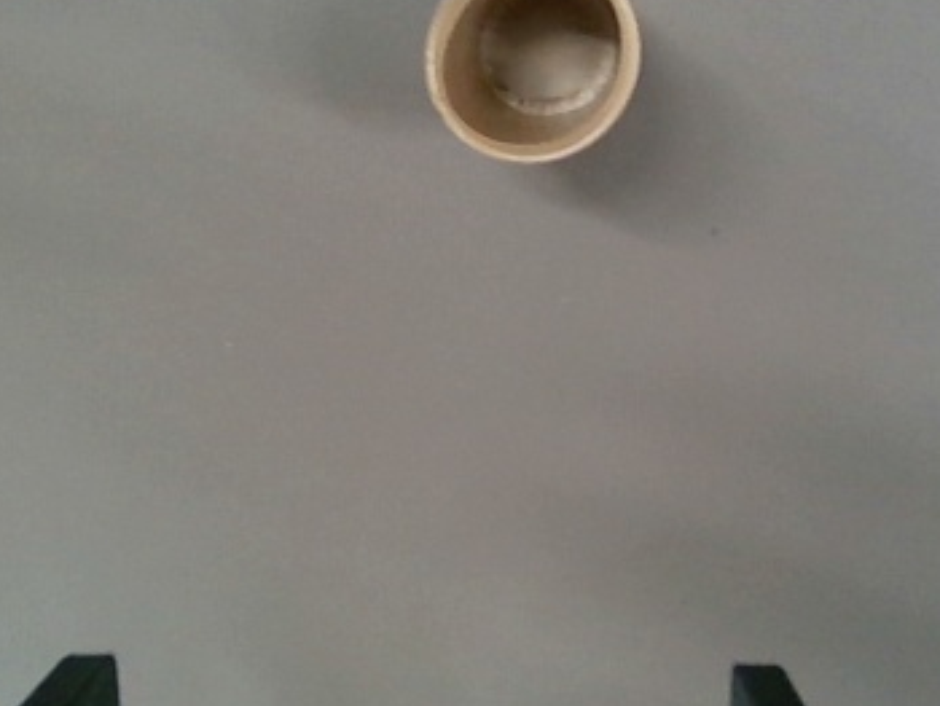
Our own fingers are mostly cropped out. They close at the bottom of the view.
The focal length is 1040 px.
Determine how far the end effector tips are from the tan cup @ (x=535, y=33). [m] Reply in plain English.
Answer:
Straight-line range from the fingertips to the tan cup @ (x=535, y=33): 0.394 m.
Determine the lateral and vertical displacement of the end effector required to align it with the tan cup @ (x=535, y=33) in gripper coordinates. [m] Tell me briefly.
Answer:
Go 0.030 m to the right and 0.152 m up.
